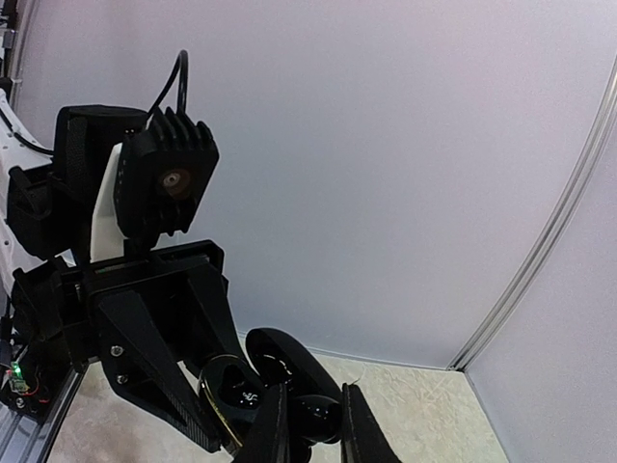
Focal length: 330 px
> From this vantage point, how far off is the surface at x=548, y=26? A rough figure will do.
Close to 0.38 metres.
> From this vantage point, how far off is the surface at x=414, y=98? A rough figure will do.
Close to 0.44 metres.
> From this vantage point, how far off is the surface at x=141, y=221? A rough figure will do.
Close to 0.12 metres.
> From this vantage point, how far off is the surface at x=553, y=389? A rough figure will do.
Close to 0.43 metres.
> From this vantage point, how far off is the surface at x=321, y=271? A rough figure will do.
Close to 0.55 metres.
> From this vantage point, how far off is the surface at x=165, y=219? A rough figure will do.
Close to 0.13 metres.
